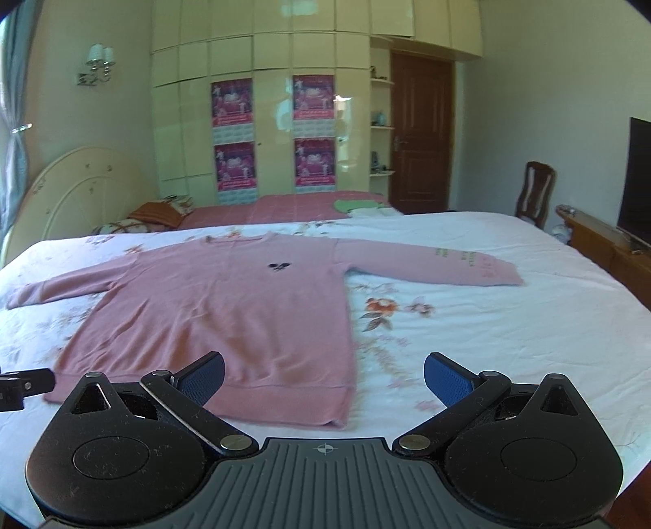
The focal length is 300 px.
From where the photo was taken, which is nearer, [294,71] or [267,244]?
[267,244]

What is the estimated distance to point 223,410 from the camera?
0.274 m

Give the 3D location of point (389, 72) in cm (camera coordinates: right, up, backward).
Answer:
(69.0, 227.0, -267.2)

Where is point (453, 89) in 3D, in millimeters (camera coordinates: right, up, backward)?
(1510, 2282, -2853)

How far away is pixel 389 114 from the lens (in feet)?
9.405

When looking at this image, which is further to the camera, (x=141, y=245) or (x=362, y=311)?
(x=141, y=245)

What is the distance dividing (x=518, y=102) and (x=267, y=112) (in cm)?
233.9

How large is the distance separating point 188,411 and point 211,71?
2.930 meters

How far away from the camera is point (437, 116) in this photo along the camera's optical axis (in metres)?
2.998

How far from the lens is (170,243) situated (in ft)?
2.322

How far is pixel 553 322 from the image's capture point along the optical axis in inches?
14.88

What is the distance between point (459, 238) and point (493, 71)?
2.926 metres

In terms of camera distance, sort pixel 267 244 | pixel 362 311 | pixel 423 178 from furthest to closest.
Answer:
pixel 423 178 → pixel 267 244 → pixel 362 311

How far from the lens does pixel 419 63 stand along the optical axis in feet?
8.739

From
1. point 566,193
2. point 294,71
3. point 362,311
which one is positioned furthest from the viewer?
point 294,71

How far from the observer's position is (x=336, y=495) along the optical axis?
1.72 inches

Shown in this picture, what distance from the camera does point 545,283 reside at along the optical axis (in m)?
0.480

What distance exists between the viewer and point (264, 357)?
1.135 ft

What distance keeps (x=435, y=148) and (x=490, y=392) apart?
3.702m

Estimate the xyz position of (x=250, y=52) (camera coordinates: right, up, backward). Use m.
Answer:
(-0.668, 2.019, -2.057)

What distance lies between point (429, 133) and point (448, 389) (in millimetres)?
3644

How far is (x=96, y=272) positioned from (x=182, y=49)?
102.41 inches

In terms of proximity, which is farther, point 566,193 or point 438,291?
point 566,193
